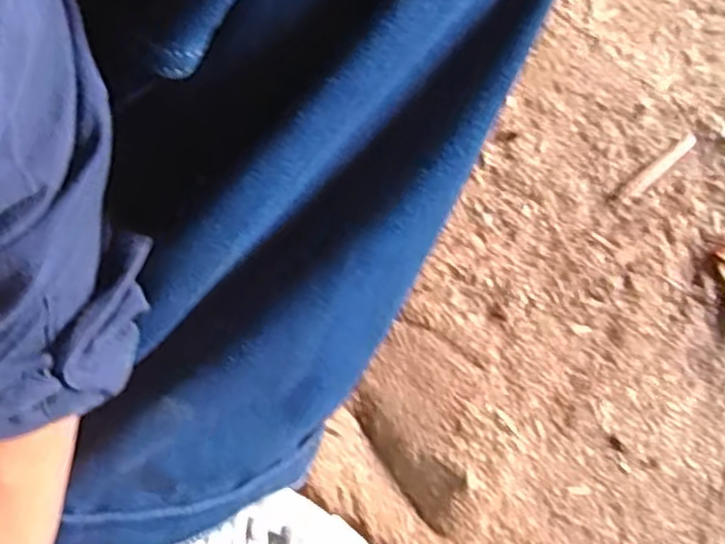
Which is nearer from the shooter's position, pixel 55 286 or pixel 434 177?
pixel 55 286

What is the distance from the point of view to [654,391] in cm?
55.9

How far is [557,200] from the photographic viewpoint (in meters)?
0.602

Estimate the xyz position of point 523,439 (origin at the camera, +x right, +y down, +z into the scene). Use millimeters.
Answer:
(117, 123, 524)

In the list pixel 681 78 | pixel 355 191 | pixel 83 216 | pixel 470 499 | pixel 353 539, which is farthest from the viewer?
pixel 681 78

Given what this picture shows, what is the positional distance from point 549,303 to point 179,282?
377 mm

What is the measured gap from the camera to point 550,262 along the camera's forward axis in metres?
0.579

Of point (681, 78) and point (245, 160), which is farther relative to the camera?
point (681, 78)

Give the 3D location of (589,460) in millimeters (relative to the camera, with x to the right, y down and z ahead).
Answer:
(166, 139, 531)

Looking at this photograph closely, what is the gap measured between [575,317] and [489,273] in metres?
0.076

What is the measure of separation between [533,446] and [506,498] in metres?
0.044

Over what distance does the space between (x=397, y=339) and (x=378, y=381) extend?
3.5cm

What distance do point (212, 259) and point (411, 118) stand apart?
90 millimetres

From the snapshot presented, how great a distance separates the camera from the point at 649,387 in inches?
22.01

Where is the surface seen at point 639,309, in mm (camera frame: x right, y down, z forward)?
(220, 30, 577)

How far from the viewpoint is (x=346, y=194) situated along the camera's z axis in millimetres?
269

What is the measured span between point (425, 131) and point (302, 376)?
124 mm

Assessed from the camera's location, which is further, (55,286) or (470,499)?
(470,499)

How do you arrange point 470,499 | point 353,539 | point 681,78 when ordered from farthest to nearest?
point 681,78, point 470,499, point 353,539

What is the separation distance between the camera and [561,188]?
0.607 m

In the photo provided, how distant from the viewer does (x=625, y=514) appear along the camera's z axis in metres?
0.521

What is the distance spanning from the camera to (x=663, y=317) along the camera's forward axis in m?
0.580

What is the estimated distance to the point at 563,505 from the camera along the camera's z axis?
51.6cm
